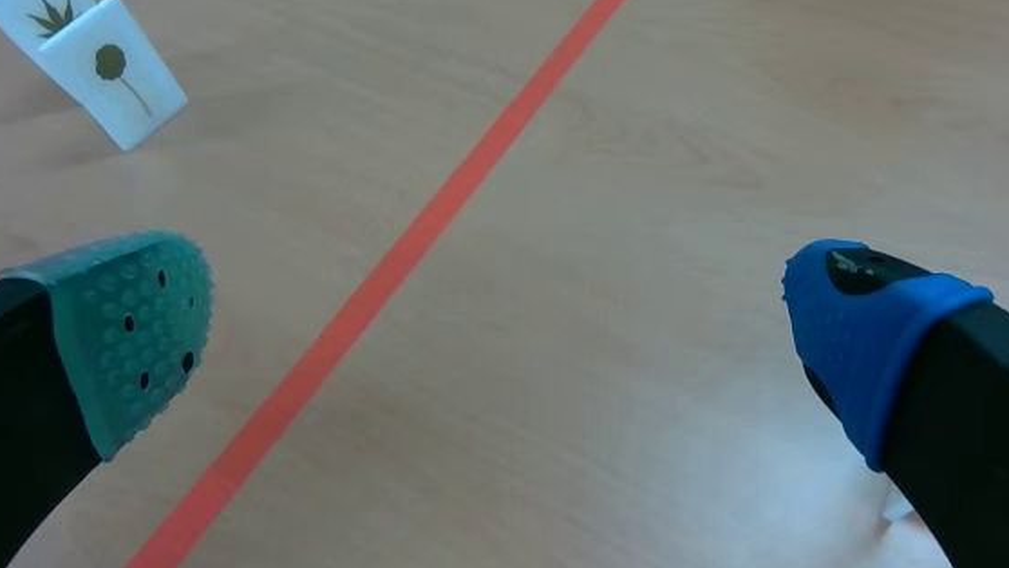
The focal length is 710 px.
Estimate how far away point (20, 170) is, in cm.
47.4
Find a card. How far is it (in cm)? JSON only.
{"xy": [102, 56], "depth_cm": 43.8}
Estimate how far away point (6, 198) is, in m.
0.46
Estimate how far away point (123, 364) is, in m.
0.09
